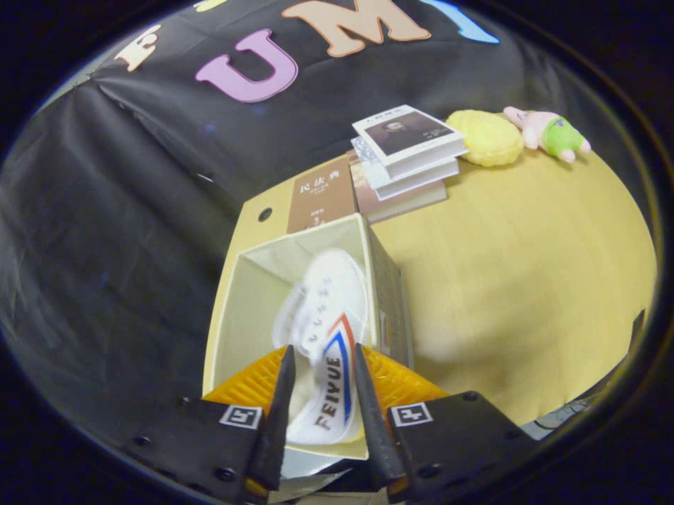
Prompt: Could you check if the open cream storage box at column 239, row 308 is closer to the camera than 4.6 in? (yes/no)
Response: No

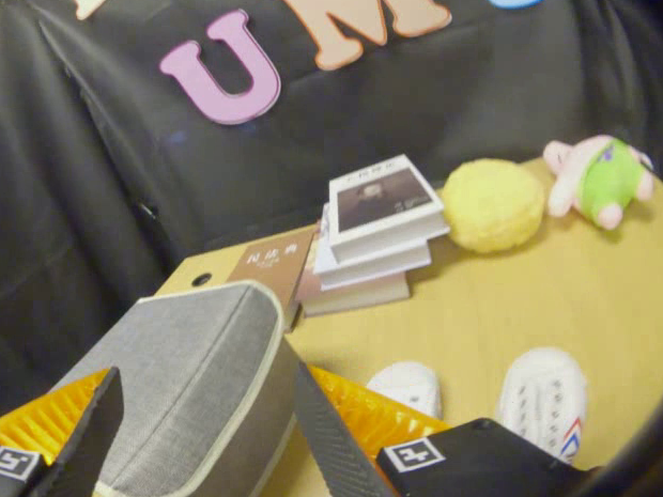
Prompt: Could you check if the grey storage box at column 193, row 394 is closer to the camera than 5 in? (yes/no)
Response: No

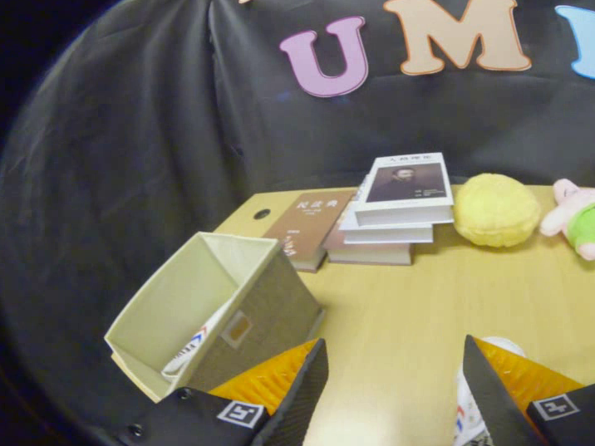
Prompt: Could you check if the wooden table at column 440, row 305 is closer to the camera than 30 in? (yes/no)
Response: Yes

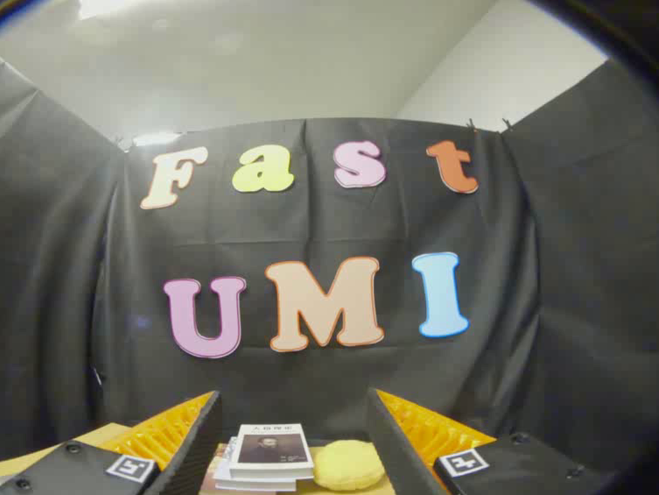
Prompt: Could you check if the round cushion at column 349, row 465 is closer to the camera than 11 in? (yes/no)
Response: No

